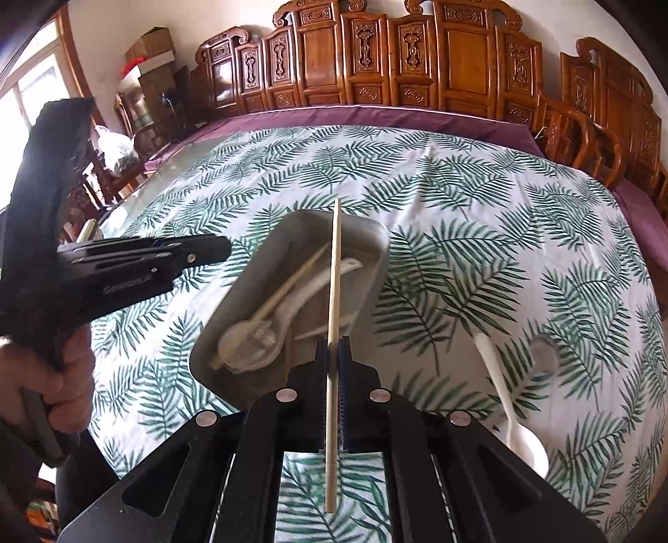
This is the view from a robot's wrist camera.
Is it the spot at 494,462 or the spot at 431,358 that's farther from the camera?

The spot at 431,358

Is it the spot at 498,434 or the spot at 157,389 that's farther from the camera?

The spot at 157,389

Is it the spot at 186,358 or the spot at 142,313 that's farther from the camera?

The spot at 142,313

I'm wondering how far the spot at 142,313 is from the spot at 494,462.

About 41 cm

